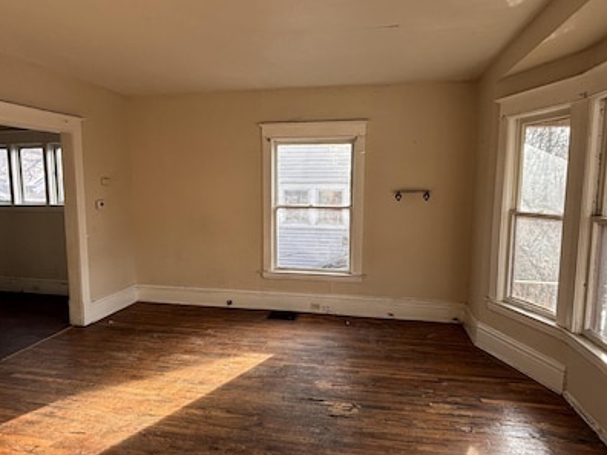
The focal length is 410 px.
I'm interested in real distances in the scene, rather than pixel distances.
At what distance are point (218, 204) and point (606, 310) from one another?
3688 millimetres

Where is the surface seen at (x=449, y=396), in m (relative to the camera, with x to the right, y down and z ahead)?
(1.01, 1.16, 2.84)

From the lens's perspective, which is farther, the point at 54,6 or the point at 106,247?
the point at 106,247

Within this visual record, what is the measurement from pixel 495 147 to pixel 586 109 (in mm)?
916

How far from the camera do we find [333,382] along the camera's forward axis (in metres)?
3.04

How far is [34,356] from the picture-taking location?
3.48 m

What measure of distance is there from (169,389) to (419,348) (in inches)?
83.3

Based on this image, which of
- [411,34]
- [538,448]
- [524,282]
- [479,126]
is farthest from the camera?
[479,126]

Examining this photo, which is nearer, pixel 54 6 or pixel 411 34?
pixel 54 6

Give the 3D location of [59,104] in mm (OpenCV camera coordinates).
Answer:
(-2237, -1122, 3786)

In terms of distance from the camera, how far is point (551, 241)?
3045 millimetres

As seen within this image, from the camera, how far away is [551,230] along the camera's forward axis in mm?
3044

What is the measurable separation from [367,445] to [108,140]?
3930 millimetres

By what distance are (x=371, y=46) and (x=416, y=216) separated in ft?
6.21

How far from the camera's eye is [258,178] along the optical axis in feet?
15.2

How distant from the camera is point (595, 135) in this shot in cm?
254

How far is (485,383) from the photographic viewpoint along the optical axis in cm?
301

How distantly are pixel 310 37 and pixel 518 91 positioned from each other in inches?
65.4

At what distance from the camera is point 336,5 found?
2.33m

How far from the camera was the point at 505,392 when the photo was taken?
9.42 feet

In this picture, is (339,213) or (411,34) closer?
(411,34)

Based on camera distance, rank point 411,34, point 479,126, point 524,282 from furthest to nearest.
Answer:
point 479,126
point 524,282
point 411,34

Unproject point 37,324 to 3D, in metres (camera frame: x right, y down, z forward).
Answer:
(-2.77, 1.01, 4.29)
